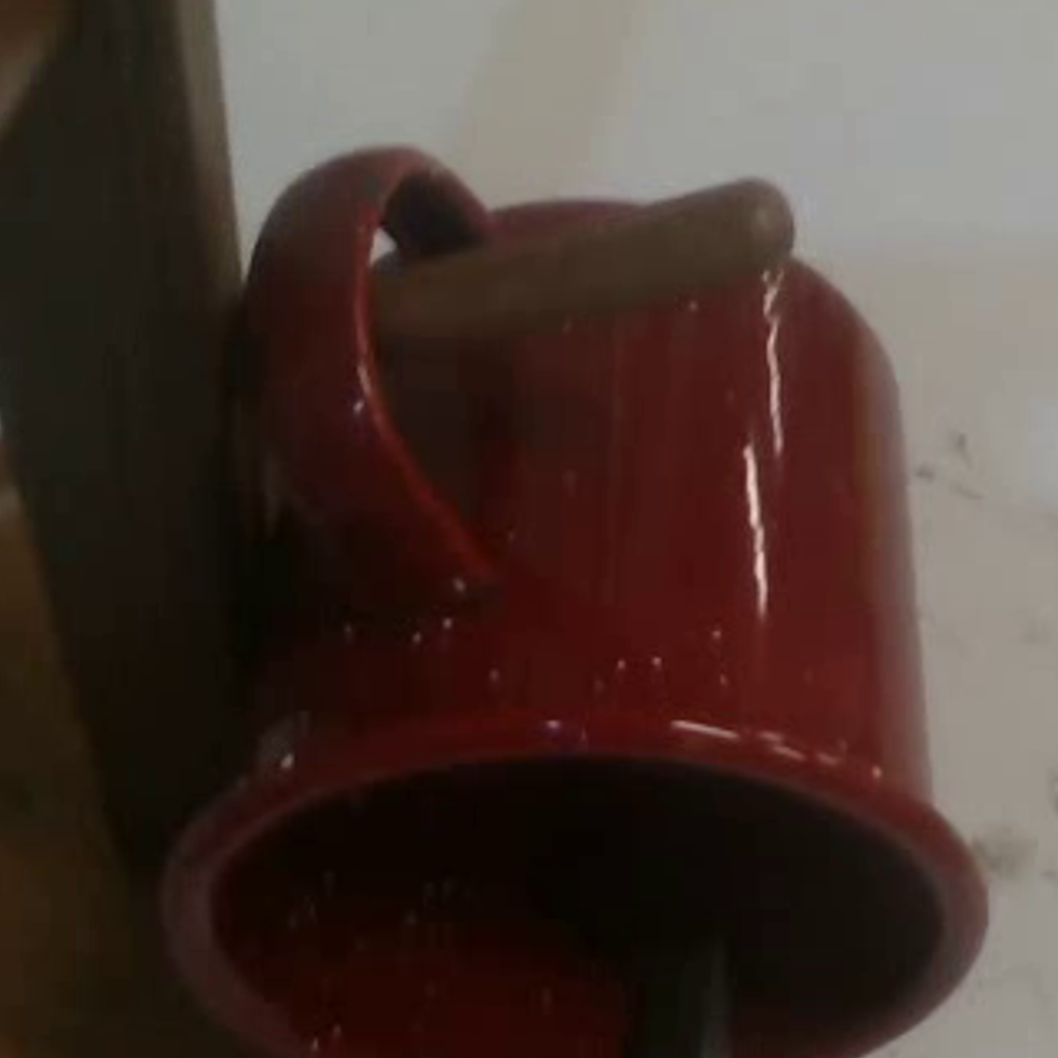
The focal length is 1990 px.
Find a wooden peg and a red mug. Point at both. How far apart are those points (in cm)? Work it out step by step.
Wooden peg: at (682, 246), depth ~ 20.1 cm
Red mug: at (586, 676), depth ~ 22.1 cm
Gap across the image ~ 4.5 cm
Depth gap = 22.1 - 20.1 = 2.0 cm
Distance = sqrt(gap across the image**2 + depth gap**2) = sqrt(4.5**2 + 2.0**2) = 4.9 cm
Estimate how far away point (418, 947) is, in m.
0.293
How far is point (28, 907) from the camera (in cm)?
31.0
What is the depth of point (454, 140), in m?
0.411
